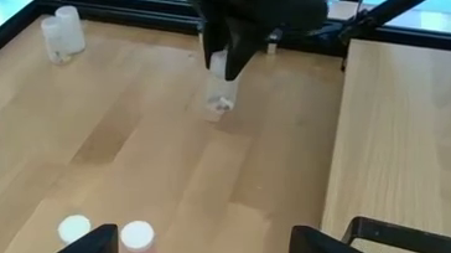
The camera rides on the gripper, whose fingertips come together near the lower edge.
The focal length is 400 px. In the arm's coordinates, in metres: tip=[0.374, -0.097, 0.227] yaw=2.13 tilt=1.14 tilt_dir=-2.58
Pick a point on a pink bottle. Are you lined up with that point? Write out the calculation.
Pink bottle: at (136, 236)
Spot straight below the gripper: below the picture
Error right in the picture ≈ -0.036 m
Error up in the picture ≈ 0.131 m
Picture right, in the arm's axes = (cos(yaw), sin(yaw)) = (cos(2.13), sin(2.13)) = (-0.531, 0.848)
Picture up, in the arm's axes = (-sin(yaw), cos(yaw)) = (-0.848, -0.531)
Move = error right · picture right + error up · picture up = -0.036 · (-0.531, 0.848) + 0.131 · (-0.848, -0.531) = (-0.092, -0.100) m
Target = tip + move = (0.374, -0.097) + (-0.092, -0.100) = (0.282, -0.197) m
Length of the move = √((-0.092)² + (-0.100)²) = 0.136 m
Lined up (within 0.02 m)? 0.136 ≥ 0.02, so no
